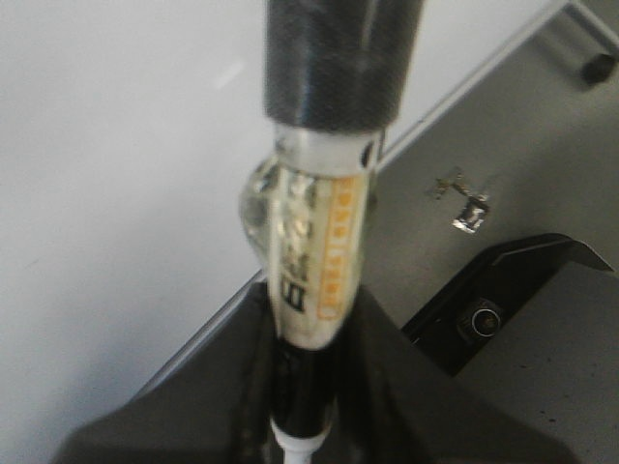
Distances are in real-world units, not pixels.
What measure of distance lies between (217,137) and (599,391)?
0.58 m

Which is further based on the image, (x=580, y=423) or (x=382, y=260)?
(x=382, y=260)

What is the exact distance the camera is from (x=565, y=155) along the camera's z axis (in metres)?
1.09

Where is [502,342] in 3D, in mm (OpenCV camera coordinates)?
(328, 226, 816)

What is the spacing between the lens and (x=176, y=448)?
0.05 metres

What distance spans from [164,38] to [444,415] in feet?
0.77

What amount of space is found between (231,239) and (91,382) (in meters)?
0.14

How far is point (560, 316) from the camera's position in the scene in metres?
0.76

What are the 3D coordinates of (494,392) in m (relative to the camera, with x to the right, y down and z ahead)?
(0.282, 0.279, 0.730)

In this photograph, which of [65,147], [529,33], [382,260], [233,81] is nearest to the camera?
[65,147]

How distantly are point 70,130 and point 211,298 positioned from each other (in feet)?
0.59

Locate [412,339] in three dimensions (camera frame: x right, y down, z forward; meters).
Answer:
(0.208, 0.263, 0.969)

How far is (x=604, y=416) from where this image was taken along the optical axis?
1.847 feet

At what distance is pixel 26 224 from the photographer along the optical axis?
255mm

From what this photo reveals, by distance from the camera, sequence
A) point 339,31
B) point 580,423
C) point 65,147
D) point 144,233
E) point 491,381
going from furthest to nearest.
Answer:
point 491,381 → point 580,423 → point 144,233 → point 65,147 → point 339,31

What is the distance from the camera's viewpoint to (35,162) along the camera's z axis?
240mm

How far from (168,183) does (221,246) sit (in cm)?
7.7

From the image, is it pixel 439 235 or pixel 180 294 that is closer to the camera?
pixel 180 294

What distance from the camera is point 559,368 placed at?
0.67m

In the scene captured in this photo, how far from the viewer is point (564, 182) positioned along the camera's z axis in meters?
1.08

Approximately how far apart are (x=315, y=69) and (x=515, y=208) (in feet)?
3.65

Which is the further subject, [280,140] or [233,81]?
[233,81]

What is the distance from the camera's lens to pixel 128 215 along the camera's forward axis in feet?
0.95
